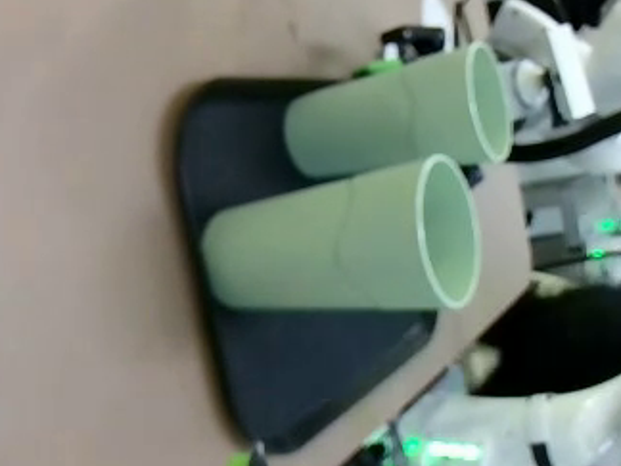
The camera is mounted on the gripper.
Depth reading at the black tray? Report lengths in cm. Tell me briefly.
Looking through the camera, the black tray is about 50.5 centimetres away.
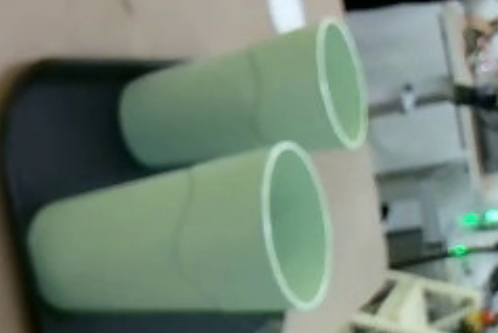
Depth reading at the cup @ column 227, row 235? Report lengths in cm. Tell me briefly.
Looking through the camera, the cup @ column 227, row 235 is about 36.5 centimetres away.
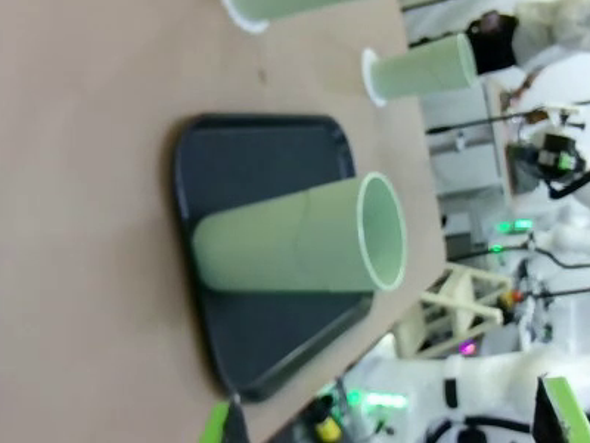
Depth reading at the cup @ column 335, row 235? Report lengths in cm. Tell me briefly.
Looking through the camera, the cup @ column 335, row 235 is about 36.2 centimetres away.
